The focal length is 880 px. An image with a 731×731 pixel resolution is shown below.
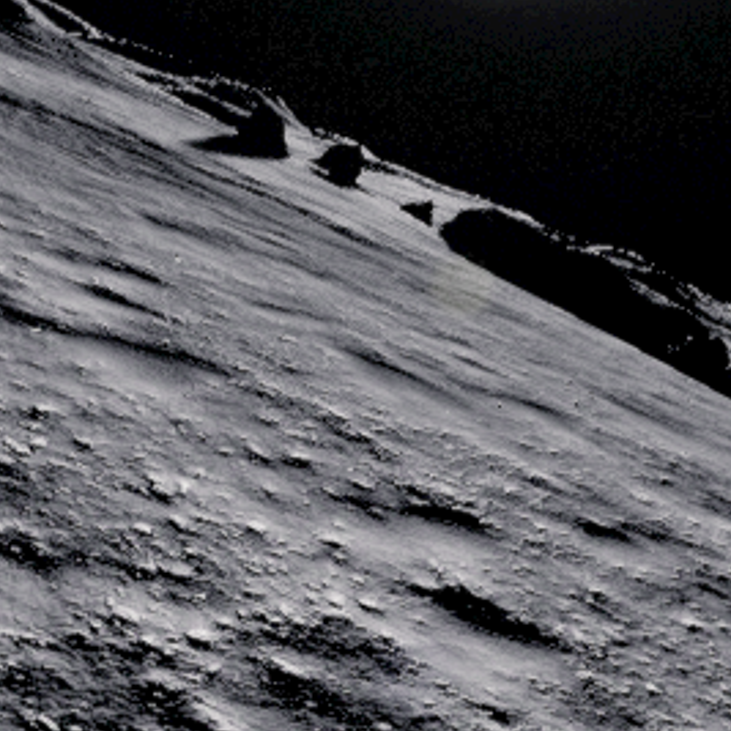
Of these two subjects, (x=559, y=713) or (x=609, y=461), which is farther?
(x=609, y=461)

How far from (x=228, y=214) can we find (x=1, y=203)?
5.14 metres

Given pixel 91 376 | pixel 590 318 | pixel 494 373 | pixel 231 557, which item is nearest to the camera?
pixel 231 557

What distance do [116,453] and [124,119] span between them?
18.3 meters

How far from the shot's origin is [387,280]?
13036mm

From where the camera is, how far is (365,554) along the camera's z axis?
3.96 meters

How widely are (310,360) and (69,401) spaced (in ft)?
9.02

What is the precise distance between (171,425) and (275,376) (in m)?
1.64

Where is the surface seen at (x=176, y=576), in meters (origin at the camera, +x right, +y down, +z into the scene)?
(-0.68, 0.79, 3.22)

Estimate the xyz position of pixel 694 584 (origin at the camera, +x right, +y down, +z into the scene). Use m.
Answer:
(2.03, 1.36, 5.12)

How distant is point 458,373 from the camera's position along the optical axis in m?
8.62

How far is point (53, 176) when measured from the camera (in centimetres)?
1098

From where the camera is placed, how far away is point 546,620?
3934 millimetres

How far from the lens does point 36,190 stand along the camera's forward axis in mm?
9755

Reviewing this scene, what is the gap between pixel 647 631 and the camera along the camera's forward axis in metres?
4.21

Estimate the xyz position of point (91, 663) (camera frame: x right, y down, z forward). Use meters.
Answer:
(-0.79, 0.89, 2.57)

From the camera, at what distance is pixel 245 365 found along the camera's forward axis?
6232 mm

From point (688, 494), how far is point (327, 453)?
389cm

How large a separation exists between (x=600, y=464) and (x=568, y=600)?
3.17m

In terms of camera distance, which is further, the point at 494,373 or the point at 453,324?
the point at 453,324

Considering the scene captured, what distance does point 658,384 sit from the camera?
541 inches

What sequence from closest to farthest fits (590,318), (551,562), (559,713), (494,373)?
(559,713) < (551,562) < (494,373) < (590,318)

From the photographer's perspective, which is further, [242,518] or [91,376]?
[91,376]
